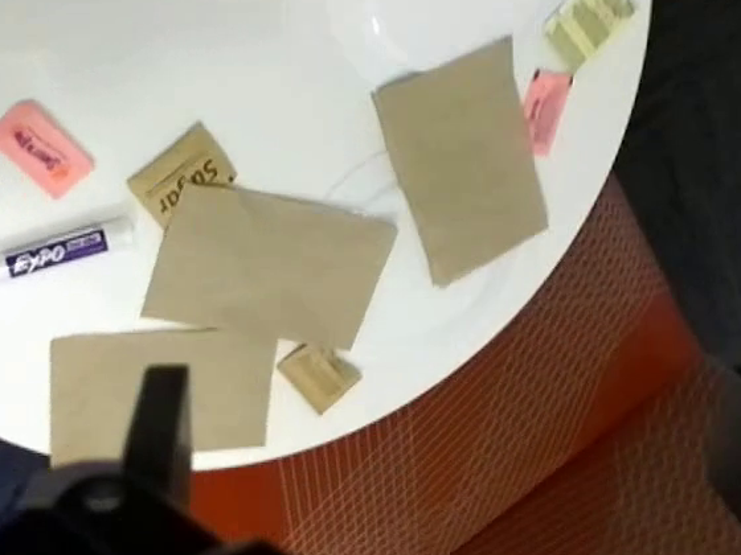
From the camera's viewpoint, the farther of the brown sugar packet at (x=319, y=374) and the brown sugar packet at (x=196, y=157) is the brown sugar packet at (x=319, y=374).
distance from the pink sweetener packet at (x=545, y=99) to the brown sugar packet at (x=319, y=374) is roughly 0.266 m
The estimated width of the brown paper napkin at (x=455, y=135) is 0.104 m.
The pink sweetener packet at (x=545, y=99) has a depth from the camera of 0.706 m.
